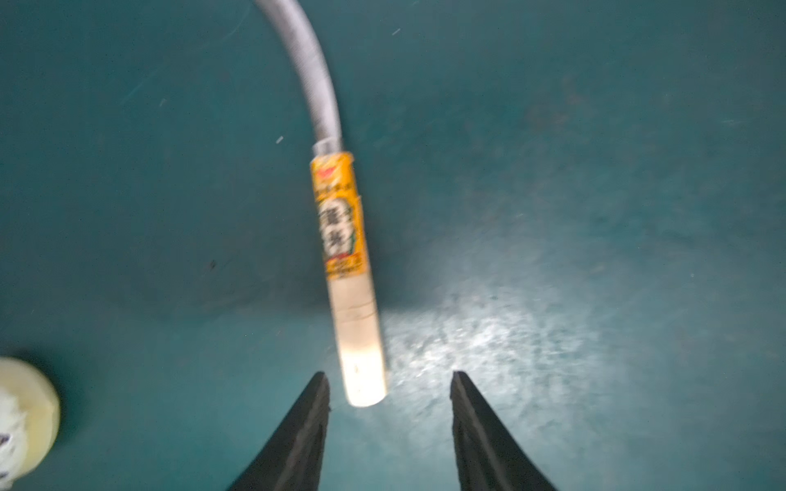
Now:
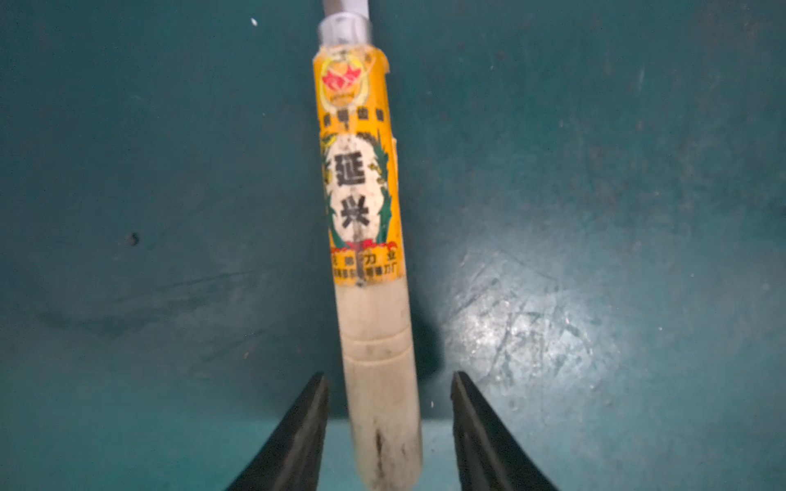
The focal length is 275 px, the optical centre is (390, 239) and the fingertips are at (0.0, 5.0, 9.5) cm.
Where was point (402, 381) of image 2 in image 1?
[369, 333]
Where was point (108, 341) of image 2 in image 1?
[197, 325]
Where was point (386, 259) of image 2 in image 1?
[355, 262]
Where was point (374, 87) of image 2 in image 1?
[344, 173]
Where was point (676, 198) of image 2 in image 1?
[532, 217]
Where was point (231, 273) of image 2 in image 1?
[268, 281]
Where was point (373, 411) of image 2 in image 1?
[352, 351]
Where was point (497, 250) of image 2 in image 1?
[427, 255]
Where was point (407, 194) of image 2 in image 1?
[370, 226]
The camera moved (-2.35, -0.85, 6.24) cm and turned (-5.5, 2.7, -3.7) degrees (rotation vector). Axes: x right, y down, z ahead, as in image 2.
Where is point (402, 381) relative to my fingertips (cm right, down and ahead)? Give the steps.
Match in image 1: (369, 333)
Lens distortion: small
With the camera's turn undone = (369, 333) rotated by (5.5, -2.7, 3.7) degrees = (352, 303)
Disparity in y = 303 - 381 = -78 px
Pixels from centre = 303 - 239 = 64 px
Depth = (focal length · move down - pixels from centre · move ahead) / disparity = (275 · (-0.85) - 64 · 6.24) / (-78) = (-233.75 - 399.36) / (-78) = -633.11 / (-78) = 8.1 cm
Right of the camera ≈ 0.4 cm
Down from the camera ≈ 3.9 cm
Offset = (right, down, depth) - fingertips = (0.4, 3.9, 8.1) - (0.0, 5.0, 9.5) = (0.4, -1.1, -1.4) cm
Between the fingers? maybe
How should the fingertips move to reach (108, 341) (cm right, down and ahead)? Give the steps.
Match in image 1: (197, 325)
Lens distortion: small
With the camera's turn undone = (197, 325) rotated by (5.5, -2.7, 3.7) degrees = (177, 286)
Disparity in x = 177 - 108 = 69 px
Pixels from centre = 177 - 390 = -213 px
Depth = (focal length · move right - pixels from centre · move ahead) / disparity = (275 · (-2.35) - (-213) · 6.24) / 69 = (-646.25 - (-1329.12)) / 69 = 682.87 / 69 = 9.9 cm
Right of the camera ≈ -10.2 cm
Down from the camera ≈ 3.5 cm
Offset = (right, down, depth) - fingertips = (-10.2, 3.5, 9.9) - (0.0, 5.0, 9.5) = (-10.2, -1.5, 0.4) cm
Between the fingers? no
